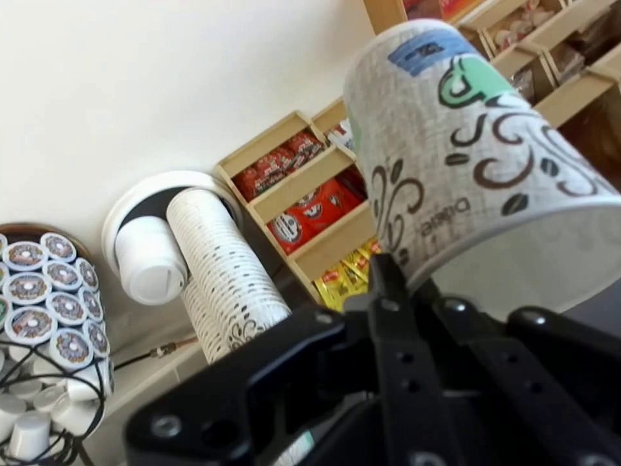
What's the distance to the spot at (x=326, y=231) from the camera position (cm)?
Maybe 57 centimeters.

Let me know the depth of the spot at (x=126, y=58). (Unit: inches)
Roughly 24 inches from the viewpoint.

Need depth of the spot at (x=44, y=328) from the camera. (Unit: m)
Roughly 0.52 meters from the viewpoint.

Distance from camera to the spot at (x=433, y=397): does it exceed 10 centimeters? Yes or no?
no

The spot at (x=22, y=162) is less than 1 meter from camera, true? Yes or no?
yes

